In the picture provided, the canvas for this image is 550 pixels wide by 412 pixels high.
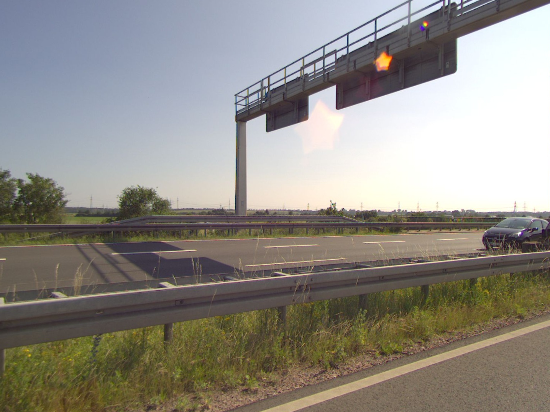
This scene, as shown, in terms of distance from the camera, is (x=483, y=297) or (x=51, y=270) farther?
(x=51, y=270)

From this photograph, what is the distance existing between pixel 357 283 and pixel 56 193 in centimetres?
2142

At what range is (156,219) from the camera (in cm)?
1783

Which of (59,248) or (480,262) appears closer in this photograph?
(480,262)

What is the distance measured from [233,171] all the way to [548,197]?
603 inches

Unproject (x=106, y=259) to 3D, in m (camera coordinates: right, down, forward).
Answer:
(-4.94, 1.52, 10.87)

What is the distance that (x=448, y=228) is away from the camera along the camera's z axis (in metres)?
30.6

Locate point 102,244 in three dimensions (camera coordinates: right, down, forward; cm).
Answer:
(-677, 144, 1460)

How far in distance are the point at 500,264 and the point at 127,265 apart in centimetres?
846

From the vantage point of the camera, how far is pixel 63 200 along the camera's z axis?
71.3 feet

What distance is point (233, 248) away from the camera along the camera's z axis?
46.7 ft

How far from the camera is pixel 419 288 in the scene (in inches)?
216

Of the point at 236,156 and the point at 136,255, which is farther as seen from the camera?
the point at 236,156

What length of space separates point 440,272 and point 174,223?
14490 millimetres

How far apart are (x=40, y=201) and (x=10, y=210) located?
69.6 inches

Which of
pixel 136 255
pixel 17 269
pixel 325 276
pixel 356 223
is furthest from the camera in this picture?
pixel 356 223

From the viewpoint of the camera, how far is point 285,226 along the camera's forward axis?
73.1ft

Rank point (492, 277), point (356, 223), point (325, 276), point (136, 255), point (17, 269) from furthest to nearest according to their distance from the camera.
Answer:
point (356, 223), point (136, 255), point (17, 269), point (492, 277), point (325, 276)

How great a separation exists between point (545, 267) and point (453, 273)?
3914 mm

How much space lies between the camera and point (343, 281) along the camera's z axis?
448 centimetres

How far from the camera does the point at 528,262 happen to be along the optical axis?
23.0 feet

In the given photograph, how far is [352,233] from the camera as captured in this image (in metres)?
22.7

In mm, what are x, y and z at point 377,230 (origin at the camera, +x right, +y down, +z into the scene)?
(6865, 1573, 25685)
